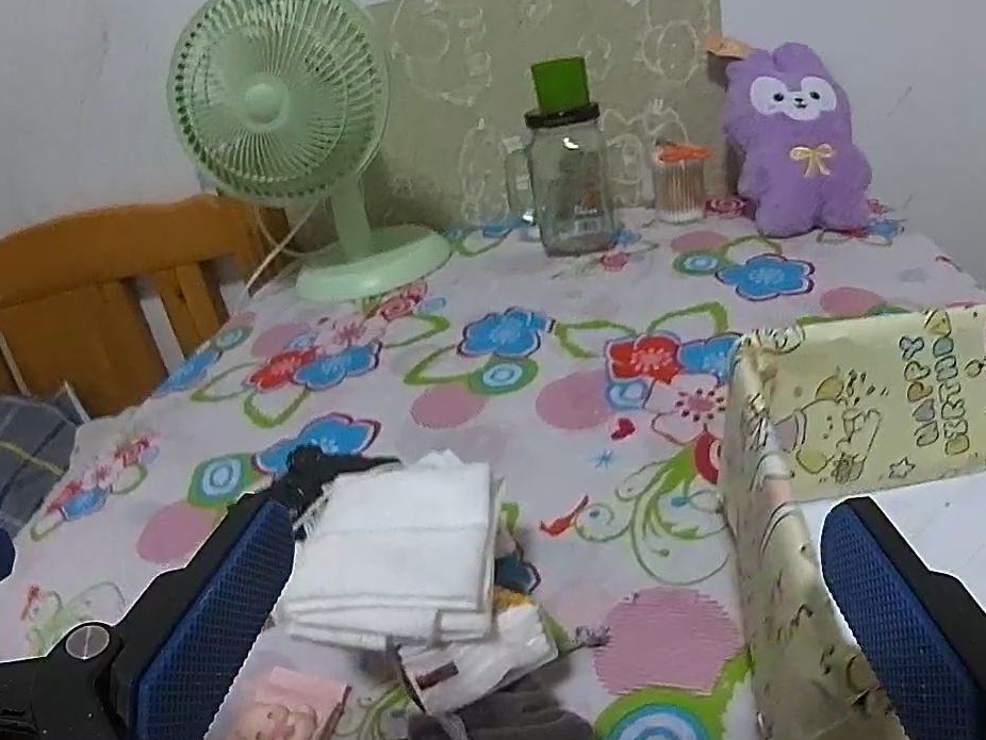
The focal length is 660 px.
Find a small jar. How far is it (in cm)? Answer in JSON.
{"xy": [570, 152], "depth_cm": 59.8}
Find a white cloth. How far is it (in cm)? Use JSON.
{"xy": [392, 561], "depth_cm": 19.9}
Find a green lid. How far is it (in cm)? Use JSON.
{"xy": [558, 80], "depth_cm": 58.0}
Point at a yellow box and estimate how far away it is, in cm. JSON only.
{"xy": [848, 407], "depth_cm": 25.4}
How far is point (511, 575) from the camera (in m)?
0.285
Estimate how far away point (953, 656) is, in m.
0.064
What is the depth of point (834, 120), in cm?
59.2
